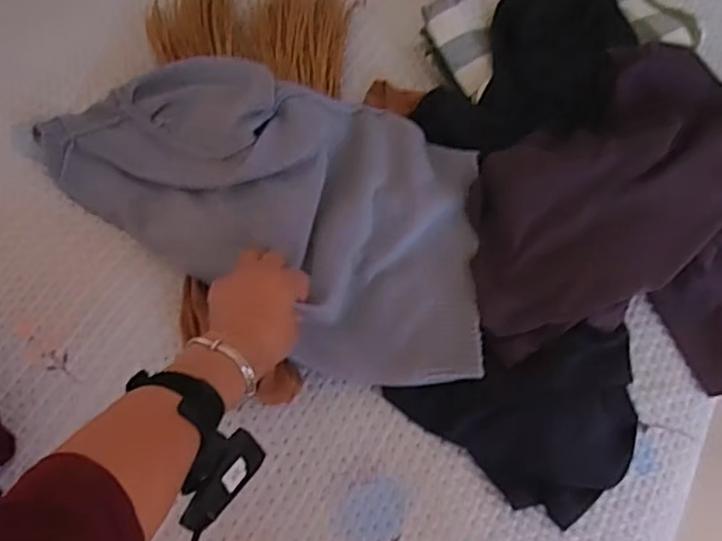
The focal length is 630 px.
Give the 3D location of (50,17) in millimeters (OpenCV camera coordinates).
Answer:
(-411, -336, 803)

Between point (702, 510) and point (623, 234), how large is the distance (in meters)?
0.72

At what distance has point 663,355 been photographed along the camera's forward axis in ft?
2.07

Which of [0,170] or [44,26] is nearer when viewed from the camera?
[0,170]

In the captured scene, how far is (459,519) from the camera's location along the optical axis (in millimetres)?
540

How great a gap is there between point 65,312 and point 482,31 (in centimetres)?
56.2

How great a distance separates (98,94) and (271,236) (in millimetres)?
324

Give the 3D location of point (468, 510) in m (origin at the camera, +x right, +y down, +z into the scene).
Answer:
(0.092, 0.206, 0.545)

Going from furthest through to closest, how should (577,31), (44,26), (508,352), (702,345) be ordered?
(44,26), (577,31), (702,345), (508,352)

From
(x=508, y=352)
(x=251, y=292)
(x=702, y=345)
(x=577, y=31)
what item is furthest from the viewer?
(x=577, y=31)

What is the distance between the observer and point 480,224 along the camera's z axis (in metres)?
0.65

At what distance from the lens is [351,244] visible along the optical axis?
62.9 centimetres

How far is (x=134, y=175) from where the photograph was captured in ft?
2.15

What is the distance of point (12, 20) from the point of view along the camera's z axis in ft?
2.63

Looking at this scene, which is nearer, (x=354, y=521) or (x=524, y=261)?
(x=354, y=521)

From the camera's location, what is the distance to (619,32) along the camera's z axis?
2.404 ft

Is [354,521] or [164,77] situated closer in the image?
[354,521]

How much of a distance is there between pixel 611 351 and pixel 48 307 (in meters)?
0.55

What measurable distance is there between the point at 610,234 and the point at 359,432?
300 millimetres

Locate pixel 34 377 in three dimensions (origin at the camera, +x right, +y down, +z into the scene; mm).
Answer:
(-311, 103, 576)

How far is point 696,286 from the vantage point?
0.65m

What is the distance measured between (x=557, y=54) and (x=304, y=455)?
1.632 feet

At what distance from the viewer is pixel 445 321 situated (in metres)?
0.59
